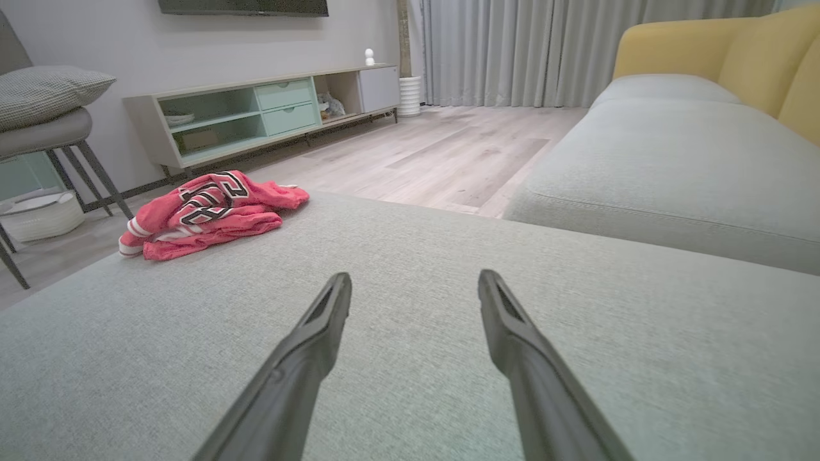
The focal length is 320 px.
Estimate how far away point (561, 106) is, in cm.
313.6
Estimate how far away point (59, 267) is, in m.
1.139
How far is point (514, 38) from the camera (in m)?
3.086
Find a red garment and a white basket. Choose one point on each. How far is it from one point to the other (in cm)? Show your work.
Red garment: at (218, 210), depth ≈ 35.9 cm
White basket: at (55, 207), depth ≈ 137.7 cm
Difference across the image ≈ 142.9 cm
Depth difference = 137.7 - 35.9 = 101.8 cm
Total distance = √(difference across the image² + depth difference²) = √(142.9² + 101.8²) = 175.5 cm
